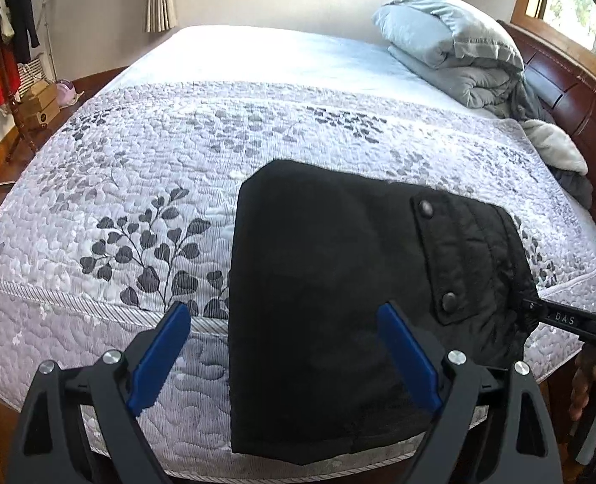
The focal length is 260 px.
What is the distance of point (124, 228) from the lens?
0.840 feet

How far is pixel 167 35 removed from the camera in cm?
131.8

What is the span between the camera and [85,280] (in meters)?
0.209

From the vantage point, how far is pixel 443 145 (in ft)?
1.691

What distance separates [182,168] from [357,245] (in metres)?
0.267

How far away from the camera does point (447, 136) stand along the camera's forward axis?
0.550 meters

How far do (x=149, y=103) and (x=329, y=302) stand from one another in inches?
22.45

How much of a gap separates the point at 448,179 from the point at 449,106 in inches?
20.72

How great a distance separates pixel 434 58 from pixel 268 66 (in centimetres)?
67.7

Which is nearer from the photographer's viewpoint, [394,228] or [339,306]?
[339,306]

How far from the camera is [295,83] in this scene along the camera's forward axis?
2.032 ft

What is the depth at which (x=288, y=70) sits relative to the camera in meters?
0.687

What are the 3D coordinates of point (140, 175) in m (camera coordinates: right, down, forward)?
(-0.220, -0.093, 0.310)

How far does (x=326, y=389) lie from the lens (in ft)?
0.493

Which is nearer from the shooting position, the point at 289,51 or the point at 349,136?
the point at 349,136

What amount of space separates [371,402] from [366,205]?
15.6 cm

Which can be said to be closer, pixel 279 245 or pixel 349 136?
pixel 279 245

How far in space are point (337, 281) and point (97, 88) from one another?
8.600 ft

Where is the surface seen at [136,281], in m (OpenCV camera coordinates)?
(-0.164, 0.042, 0.226)

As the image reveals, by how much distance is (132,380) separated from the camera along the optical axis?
6.0 cm

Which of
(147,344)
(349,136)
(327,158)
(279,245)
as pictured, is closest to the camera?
(147,344)

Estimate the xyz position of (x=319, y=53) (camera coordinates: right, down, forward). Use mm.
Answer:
(96, -761, 855)

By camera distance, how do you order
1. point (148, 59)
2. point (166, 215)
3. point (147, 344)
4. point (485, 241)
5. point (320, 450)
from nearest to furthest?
point (147, 344) → point (320, 450) → point (485, 241) → point (166, 215) → point (148, 59)
